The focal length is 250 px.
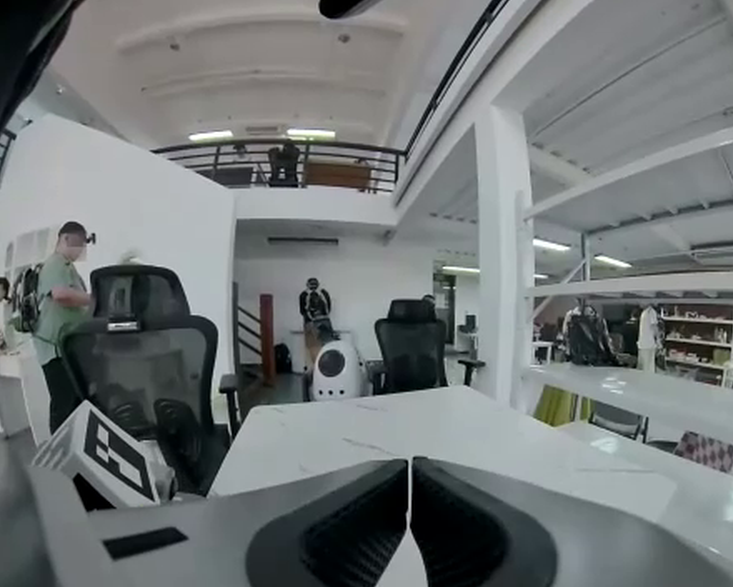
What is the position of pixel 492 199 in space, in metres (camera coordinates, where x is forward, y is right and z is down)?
(1.317, 0.694, -0.560)

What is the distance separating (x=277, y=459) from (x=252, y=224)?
13.272 ft

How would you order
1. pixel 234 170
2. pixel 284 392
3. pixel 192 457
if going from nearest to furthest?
1. pixel 192 457
2. pixel 284 392
3. pixel 234 170

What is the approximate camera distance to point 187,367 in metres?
0.71

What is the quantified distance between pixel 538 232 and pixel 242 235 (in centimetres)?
492.2

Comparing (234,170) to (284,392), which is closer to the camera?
(284,392)

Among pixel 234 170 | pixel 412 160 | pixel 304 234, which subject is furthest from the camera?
pixel 304 234

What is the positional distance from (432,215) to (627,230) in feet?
9.89

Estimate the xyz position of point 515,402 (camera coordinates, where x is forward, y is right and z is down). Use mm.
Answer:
(1137, 806, 584)

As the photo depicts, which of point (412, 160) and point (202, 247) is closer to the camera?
point (202, 247)

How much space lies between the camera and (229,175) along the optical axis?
11.963 ft

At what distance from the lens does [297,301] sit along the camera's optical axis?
454.5 centimetres

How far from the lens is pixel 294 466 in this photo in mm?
383

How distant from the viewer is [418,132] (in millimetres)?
3400

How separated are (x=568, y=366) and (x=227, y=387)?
67.83 inches

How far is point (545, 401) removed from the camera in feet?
6.36

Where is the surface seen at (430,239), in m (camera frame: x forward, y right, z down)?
(4.864, 1.228, -1.084)

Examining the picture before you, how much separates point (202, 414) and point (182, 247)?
5.146 feet

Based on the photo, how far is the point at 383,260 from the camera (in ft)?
15.60

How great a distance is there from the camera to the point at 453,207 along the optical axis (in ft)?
11.64

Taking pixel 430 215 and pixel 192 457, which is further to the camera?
pixel 430 215

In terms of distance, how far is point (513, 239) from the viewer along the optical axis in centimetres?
124.1

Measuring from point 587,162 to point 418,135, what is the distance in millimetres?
2319
